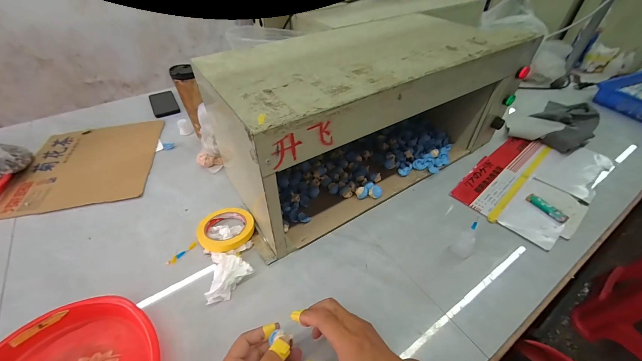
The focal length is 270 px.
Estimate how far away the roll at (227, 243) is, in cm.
55.3
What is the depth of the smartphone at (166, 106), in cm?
93.5
